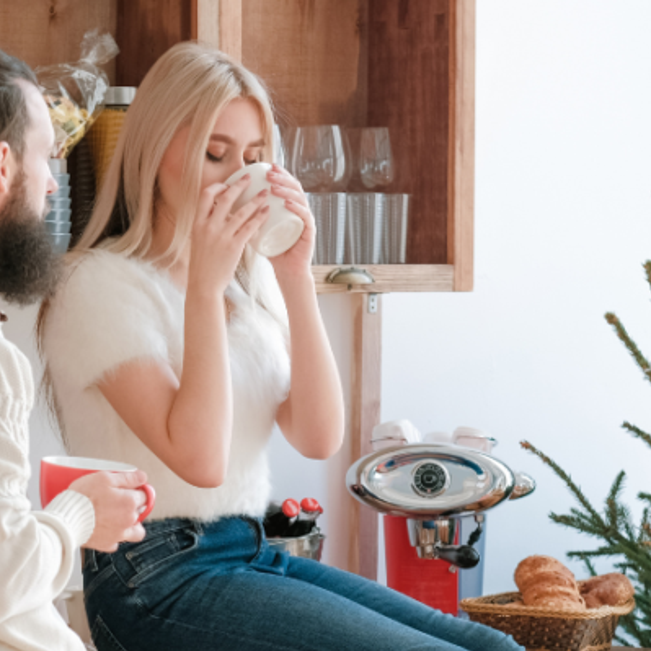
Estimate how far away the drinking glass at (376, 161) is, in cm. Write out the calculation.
Edge pixels: (369, 127), (377, 188)
Real span ≈ 9.0 cm
Apparent span = √((377 − 369)² + (188 − 127)²) = 62 px
Focal length ≈ 3710 px
Depth = focal length × real span ÷ apparent span = 3710 × 9.0 ÷ 62 = 538.5 cm
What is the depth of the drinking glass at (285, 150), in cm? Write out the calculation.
Edge pixels: (296, 127), (293, 175)
Real span ≈ 6.9 cm
Apparent span = √((296 − 293)² + (175 − 127)²) = 48 px
Depth = focal length × real span ÷ apparent span = 3710 × 6.9 ÷ 48 = 533.3 cm
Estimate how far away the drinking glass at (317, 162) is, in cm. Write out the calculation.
Edge pixels: (317, 125), (317, 192)
Real span ≈ 9.7 cm
Apparent span = 192 − 125 = 67 px
Depth = focal length × real span ÷ apparent span = 3710 × 9.7 ÷ 67 = 537.1 cm
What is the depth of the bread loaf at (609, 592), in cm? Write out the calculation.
Edge pixels: (579, 592), (633, 587)
Real span ≈ 7.7 cm
Apparent span = √((633 − 579)² + (592 − 587)²) = 54 px
Depth = focal length × real span ÷ apparent span = 3710 × 7.7 ÷ 54 = 529.0 cm
